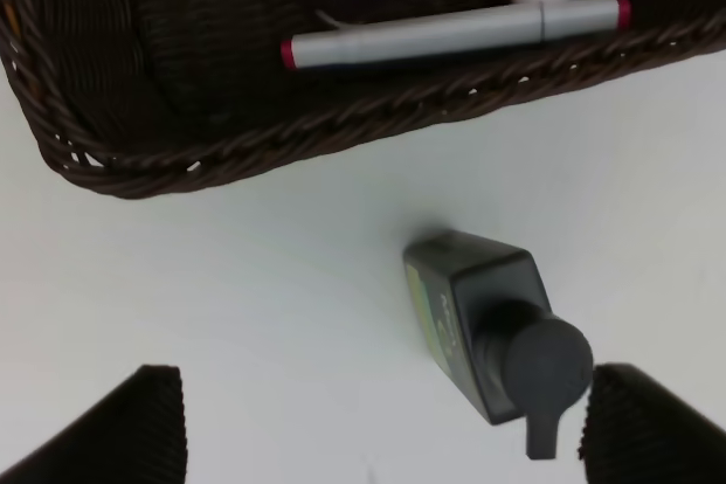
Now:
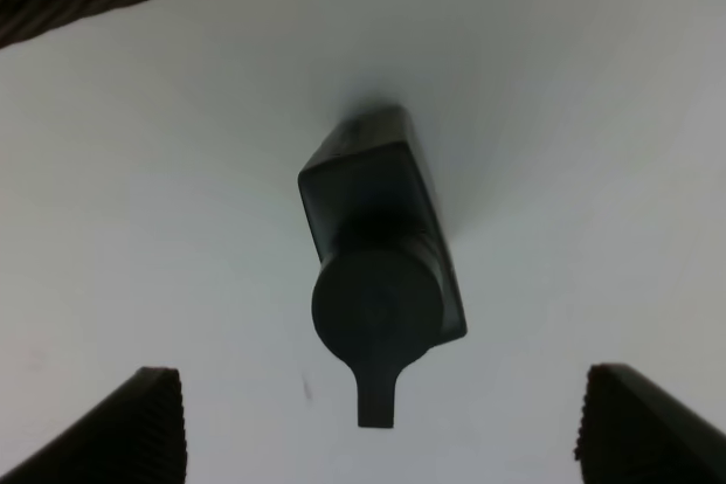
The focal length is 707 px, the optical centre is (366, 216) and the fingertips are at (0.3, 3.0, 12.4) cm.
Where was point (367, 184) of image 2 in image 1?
[502, 283]
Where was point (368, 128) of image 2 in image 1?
[458, 244]
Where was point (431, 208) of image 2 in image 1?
[547, 300]
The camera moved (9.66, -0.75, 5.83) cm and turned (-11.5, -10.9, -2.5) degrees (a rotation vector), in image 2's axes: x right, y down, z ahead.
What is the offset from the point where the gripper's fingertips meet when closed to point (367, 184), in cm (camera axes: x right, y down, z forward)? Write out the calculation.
Match in image 1: (502, 283)
Lens distortion: small
Without the rotation = (502, 283) rotated by (11.5, 10.9, 2.5) degrees = (649, 149)
Shift in x = 649 - 367 = 282 px
Pixels from centre = 649 - 366 = 283 px
Depth = (focal length * move right - pixels from centre * move ahead) / shift = (707 * 9.66 - 283 * 5.83) / 282 = (6829.62 - 1649.89) / 282 = 5179.73 / 282 = 18.4 cm
Right of the camera = (x - centre x) * depth / focal length = (367 - 366) * 18.4 / 707 = 0.0 cm
Down from the camera = (y - centre y) * depth / focal length = (184 - 216) * 18.4 / 707 = -0.8 cm
Offset = (right, down, depth) - fingertips = (0.0, -0.8, 18.4) - (0.3, 3.0, 12.4) = (-0.3, -3.8, 6.0) cm
Between the fingers? no
